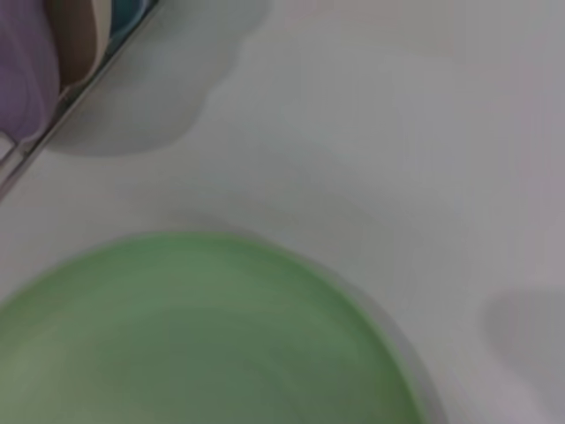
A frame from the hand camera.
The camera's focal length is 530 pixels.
Query: I want to know how far point column 282, row 193 is from the camera. Answer in centimetres. Roughly is fine. Number only.
Result: 25
Query: Judging from the image, how far is point column 488, row 44 from point column 43, row 71 (centimetres)? Roughly is fine. Number only.
Result: 21
Query: Distance of point column 358, row 217 from the lens (centimetres)? Roughly is fine. Number only.
Result: 24
Query: For this image, determine the depth of point column 113, row 176. Answer in centimetres. Roughly is fine. Number only.
Result: 25
Query: Depth reading at point column 43, row 71 (centimetres)? Roughly is fine. Number only.
Result: 19
Query: What's the depth to point column 78, row 215 (centimetres)? Roughly is fine. Number only.
Result: 24
Query: dist point column 113, row 176 to point column 479, row 119 (centimetres)? Roughly is fine. Number only.
Result: 18
Query: What's the depth of point column 488, row 44 in this frame (centimetres)? Roughly is fine. Number only.
Result: 28
